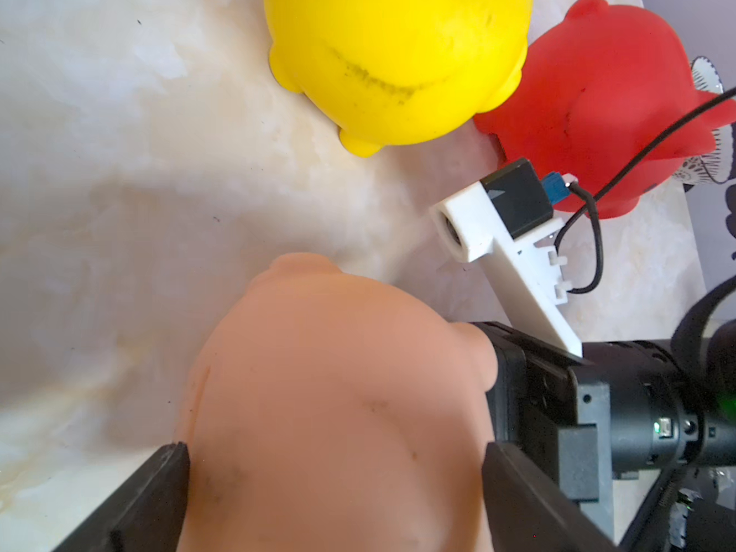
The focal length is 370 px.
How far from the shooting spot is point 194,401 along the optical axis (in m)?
0.09

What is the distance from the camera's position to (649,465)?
0.18m

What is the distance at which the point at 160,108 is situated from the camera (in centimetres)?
15.0

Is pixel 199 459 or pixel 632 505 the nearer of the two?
pixel 199 459

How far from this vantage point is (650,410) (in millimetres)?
177

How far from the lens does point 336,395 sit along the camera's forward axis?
0.09 meters

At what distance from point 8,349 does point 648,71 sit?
311 millimetres

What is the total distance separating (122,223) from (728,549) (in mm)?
517

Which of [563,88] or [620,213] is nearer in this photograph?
[563,88]

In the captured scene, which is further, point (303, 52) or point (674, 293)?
point (674, 293)

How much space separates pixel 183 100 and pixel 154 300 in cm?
8.3

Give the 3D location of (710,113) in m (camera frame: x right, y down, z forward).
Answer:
(0.192, -0.086, 0.225)

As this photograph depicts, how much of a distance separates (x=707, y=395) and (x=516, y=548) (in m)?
0.15

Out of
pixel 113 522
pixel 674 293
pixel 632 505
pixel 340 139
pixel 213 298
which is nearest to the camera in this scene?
pixel 113 522

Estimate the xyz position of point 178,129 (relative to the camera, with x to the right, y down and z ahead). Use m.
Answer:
(-0.084, -0.061, 0.154)

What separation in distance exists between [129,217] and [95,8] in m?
0.08

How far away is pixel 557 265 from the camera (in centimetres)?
19.2

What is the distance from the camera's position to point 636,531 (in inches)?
14.95

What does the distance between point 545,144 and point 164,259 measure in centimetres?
22.3

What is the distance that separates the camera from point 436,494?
0.09 meters

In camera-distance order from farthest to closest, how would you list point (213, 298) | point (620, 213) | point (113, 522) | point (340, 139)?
point (620, 213), point (340, 139), point (213, 298), point (113, 522)

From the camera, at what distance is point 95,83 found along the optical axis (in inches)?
5.34

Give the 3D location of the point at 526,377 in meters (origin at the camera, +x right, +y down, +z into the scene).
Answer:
(0.070, 0.042, 0.175)
